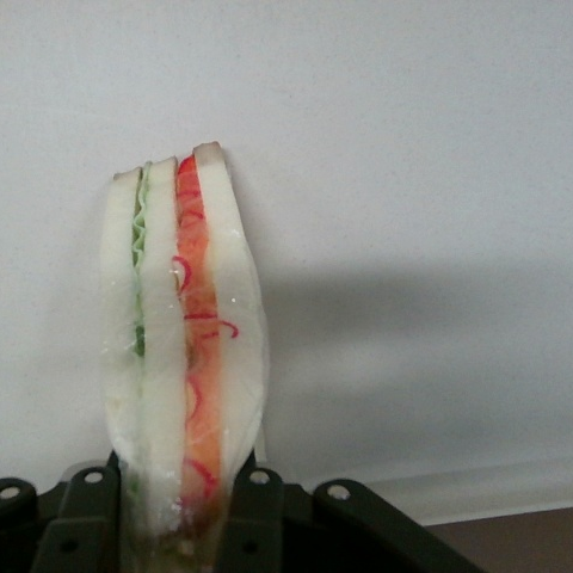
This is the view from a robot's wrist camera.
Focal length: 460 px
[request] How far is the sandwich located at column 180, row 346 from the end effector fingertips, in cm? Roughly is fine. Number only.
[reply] 5
